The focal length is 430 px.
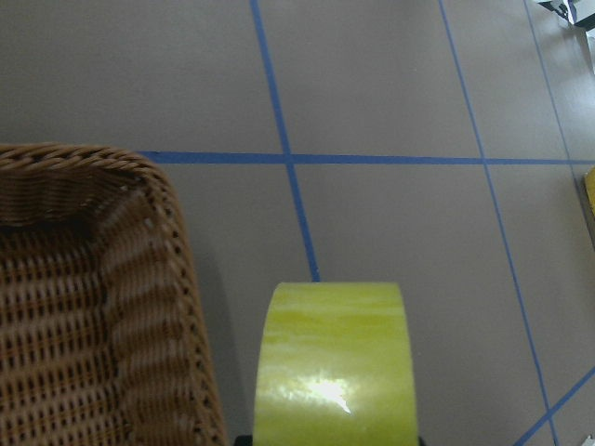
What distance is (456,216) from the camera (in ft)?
1.959

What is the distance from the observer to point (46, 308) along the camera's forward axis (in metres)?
0.258

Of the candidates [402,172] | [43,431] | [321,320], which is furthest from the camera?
[402,172]

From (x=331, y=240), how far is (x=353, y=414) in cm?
33.2

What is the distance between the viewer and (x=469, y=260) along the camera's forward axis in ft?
1.943

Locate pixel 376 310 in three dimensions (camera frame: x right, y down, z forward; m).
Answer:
(0.024, 0.026, 0.131)

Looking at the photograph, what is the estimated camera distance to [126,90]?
337 mm

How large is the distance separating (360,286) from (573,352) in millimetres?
773

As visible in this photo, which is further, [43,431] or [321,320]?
[43,431]

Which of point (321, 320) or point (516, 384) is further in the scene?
point (516, 384)

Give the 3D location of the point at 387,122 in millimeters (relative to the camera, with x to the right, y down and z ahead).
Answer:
(112, -129, 541)

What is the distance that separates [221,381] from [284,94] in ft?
0.920

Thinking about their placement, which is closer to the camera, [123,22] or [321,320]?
[321,320]

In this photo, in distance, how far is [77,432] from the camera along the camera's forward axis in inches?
10.16

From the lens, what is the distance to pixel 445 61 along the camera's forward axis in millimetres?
667

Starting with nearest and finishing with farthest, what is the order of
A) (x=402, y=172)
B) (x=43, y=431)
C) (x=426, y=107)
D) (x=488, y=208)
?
(x=43, y=431), (x=402, y=172), (x=426, y=107), (x=488, y=208)

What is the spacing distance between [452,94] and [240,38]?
0.378 metres

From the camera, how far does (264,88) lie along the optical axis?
1.395 feet

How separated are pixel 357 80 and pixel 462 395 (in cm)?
40.2

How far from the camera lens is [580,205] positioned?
90.9 centimetres

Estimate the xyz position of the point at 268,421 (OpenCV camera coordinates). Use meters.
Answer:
(-0.008, 0.051, 0.111)

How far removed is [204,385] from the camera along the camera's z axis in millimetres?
259

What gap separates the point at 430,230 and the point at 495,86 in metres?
0.373
